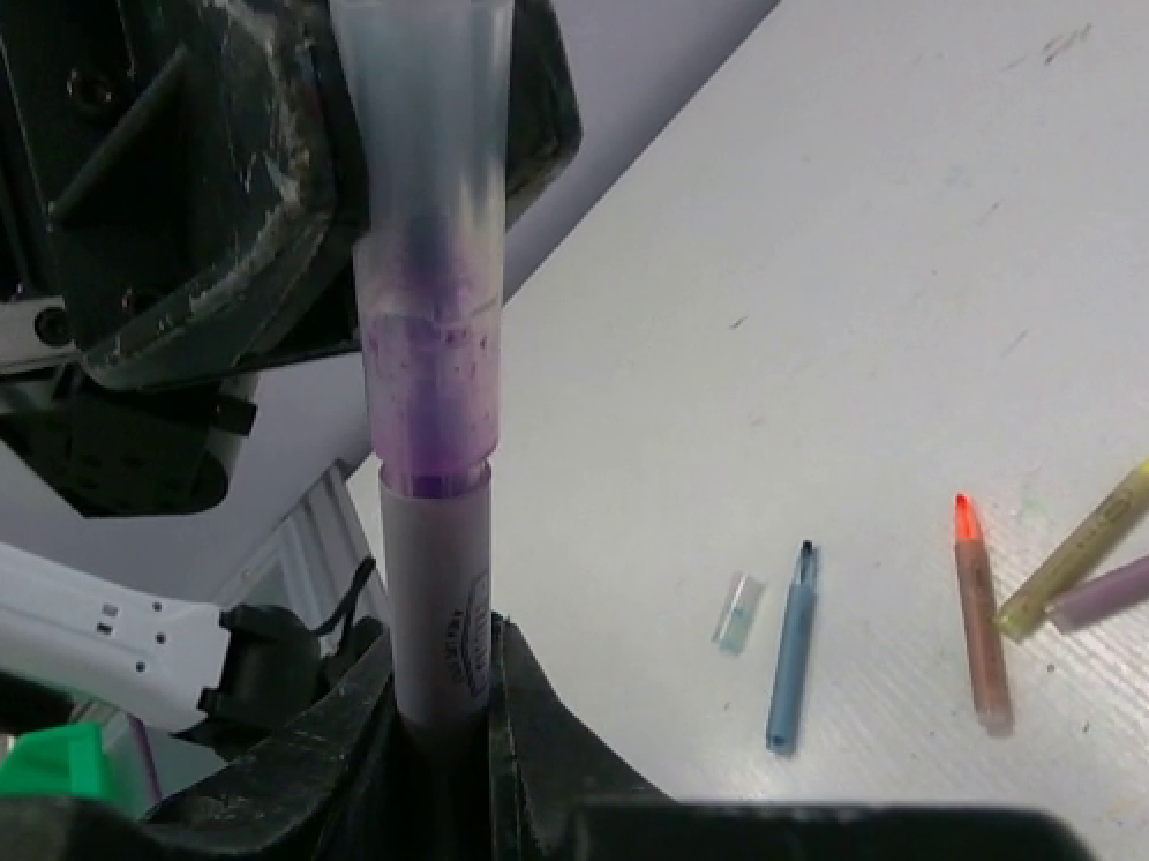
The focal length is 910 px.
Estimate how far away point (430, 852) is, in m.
0.121
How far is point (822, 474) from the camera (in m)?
0.470
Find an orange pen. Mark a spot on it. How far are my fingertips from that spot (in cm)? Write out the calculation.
Where the fingertips would meet: pixel (455, 641), depth ≈ 14.9 cm
Orange pen: pixel (972, 566), depth ≈ 39.1 cm
Ahead = object depth − fingertip depth = 39.1 − 14.9 = 24.2 cm
Right of the fingertips ≈ 21.5 cm
Down from the fingertips ≈ -0.2 cm
Distance = √(ahead² + right² + down²) = √(24.2² + 21.5² + (-0.2)²) = 32.4 cm
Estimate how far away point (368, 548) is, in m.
0.727
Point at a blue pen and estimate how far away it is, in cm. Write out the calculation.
Position in the image: (787, 684)
Edges: (778, 754), (810, 544)
Span in pixels = √((810 − 778)² + (754 − 544)²) = 212 px
Actual span ≈ 10.5 cm
Depth = focal length × actual span / span in pixels = 910 × 10.5 / 212 = 45.1 cm
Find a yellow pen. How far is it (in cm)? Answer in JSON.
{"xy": [1138, 492], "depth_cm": 36.2}
